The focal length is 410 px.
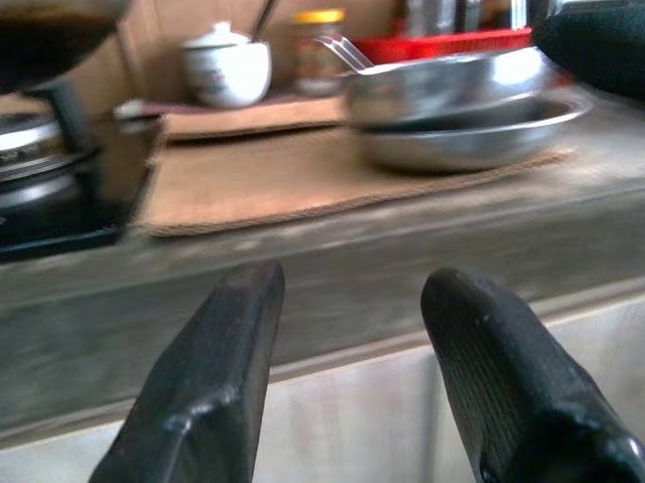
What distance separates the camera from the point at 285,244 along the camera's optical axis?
0.702ft

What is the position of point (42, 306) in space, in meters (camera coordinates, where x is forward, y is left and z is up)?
(0.188, 0.130, -0.030)

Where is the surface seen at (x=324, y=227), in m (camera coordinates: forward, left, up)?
(0.224, 0.000, 0.008)

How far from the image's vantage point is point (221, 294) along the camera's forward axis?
76 millimetres

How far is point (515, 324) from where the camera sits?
0.219 ft

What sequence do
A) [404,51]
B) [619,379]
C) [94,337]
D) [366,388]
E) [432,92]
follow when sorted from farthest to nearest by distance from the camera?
1. [404,51]
2. [619,379]
3. [366,388]
4. [432,92]
5. [94,337]

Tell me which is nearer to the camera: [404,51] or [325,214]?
[325,214]

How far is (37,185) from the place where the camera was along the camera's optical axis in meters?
0.33

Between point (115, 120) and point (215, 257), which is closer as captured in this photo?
point (215, 257)

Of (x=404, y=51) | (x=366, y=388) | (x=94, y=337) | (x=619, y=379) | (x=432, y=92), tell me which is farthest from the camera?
(x=404, y=51)

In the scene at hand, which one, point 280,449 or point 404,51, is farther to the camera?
point 404,51

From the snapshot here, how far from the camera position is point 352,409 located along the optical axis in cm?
27.5

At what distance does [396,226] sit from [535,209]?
0.280 feet

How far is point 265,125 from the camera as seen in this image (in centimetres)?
40.0

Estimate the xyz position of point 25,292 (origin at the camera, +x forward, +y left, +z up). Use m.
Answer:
(0.192, 0.141, -0.024)

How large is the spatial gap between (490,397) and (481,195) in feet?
0.66

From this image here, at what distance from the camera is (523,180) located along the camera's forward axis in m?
0.26

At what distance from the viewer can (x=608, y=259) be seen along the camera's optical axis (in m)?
0.27

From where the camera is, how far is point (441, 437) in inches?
12.25

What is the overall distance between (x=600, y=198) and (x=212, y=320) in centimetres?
25.9

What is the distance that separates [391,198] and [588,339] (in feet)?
0.64

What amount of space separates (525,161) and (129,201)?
256 mm

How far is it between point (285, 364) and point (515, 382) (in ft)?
0.65
